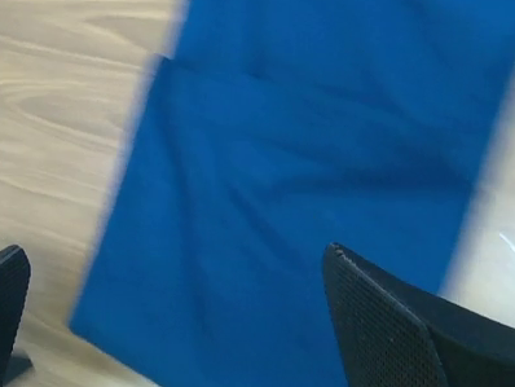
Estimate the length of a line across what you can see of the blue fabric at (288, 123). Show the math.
True size: about 21.4 cm
Edges: (155, 75), (471, 190)
Size in the image = sqrt((471 - 155)^2 + (190 - 75)^2) = 336 px
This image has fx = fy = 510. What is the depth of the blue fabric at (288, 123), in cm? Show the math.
Distance from the camera = focal length * true size / size in the image = 510 * 21.4 / 336 = 32.5 cm
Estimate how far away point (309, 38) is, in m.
0.32
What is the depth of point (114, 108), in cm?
38.0
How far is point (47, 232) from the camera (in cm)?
38.9
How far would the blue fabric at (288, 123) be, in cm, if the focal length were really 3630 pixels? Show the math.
Distance from the camera = focal length * true size / size in the image = 3630 * 21.4 / 336 = 231.2 cm
